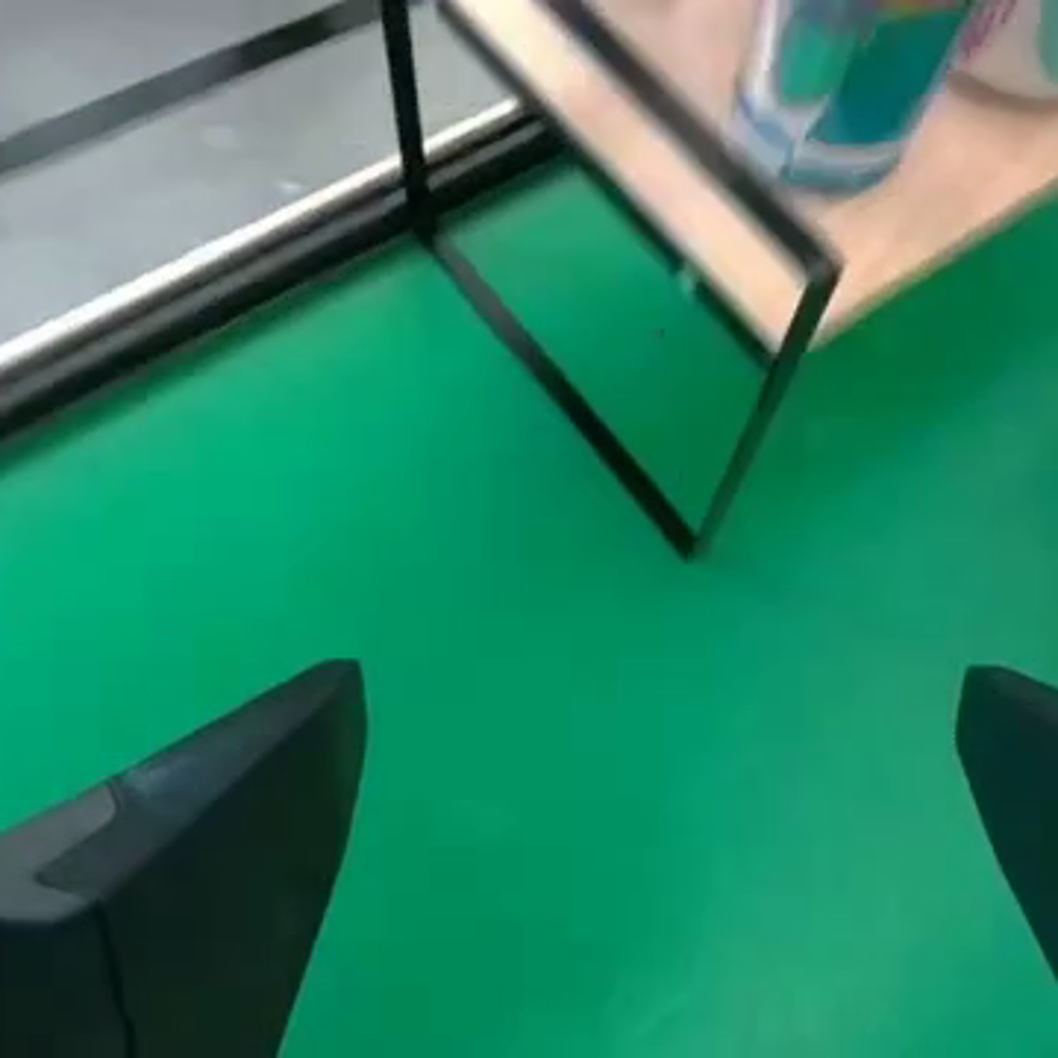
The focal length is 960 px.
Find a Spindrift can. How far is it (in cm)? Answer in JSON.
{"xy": [847, 63], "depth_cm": 23.4}
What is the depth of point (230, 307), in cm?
40.8
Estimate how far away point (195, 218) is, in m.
1.489
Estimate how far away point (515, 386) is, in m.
0.408
